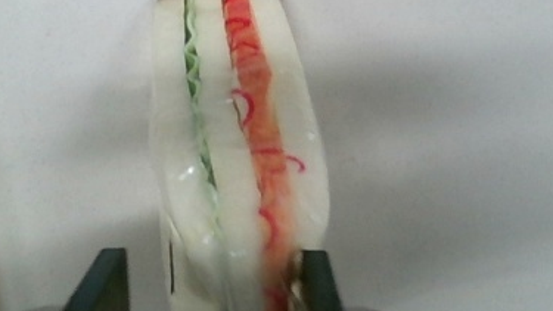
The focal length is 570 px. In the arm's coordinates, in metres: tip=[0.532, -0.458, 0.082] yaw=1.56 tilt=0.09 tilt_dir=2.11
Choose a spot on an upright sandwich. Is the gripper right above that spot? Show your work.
Upright sandwich: at (233, 204)
Where the gripper would land: (216, 276)
Gap right in the picture ~ 0.005 m
Gap up in the picture ~ 0.025 m
Picture right, in the arm's axes = (cos(yaw), sin(yaw)) = (cos(1.56), sin(1.56)) = (0.011, 1.000)
Picture up, in the arm's axes = (-sin(yaw), cos(yaw)) = (-1.000, 0.011)
Move = gap right * picture right + gap up * picture up = 0.005 * (0.011, 1.000) + 0.025 * (-1.000, 0.011) = (-0.025, 0.005) m
Goal = tip + move = (0.532, -0.458) + (-0.025, 0.005) = (0.507, -0.453) m
Distance to move = sqrt((-0.025)**2 + 0.005**2) = 0.025 m
Lined up (within 0.02 m)? 0.025 >= 0.02, so no
